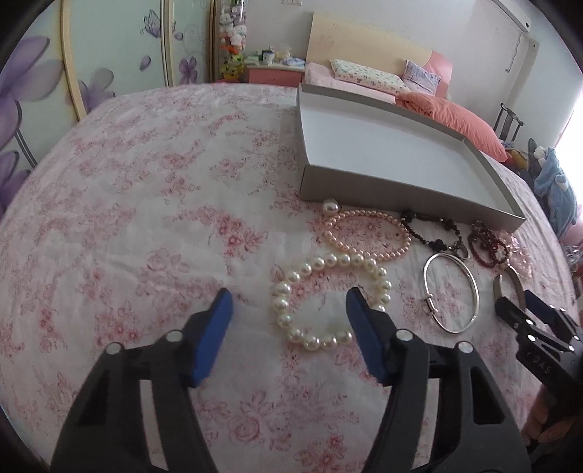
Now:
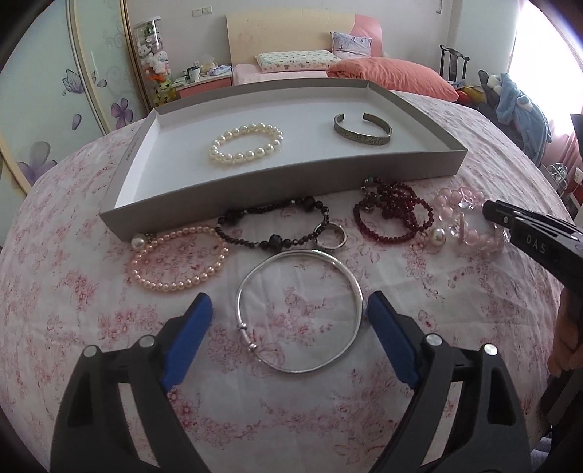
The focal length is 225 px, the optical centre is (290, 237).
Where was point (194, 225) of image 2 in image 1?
[379, 211]
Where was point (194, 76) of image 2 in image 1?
[267, 60]
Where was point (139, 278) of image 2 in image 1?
[335, 240]
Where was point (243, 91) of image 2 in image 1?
[379, 106]
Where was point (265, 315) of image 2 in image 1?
[435, 292]
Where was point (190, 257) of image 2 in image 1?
[379, 236]
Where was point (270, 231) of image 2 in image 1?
[430, 235]
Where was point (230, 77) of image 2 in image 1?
[302, 72]
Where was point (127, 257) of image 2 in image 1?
[310, 216]
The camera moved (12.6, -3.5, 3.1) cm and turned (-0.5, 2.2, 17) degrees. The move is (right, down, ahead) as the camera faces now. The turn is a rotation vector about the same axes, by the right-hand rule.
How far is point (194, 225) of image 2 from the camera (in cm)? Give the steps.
Same point in image 1: (379, 211)
Lens distortion: too large to triangulate
Estimated depth: about 15.2 cm
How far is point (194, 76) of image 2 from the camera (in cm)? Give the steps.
Same point in image 1: (267, 60)
Lens distortion: too large to triangulate
Estimated depth: about 136.9 cm
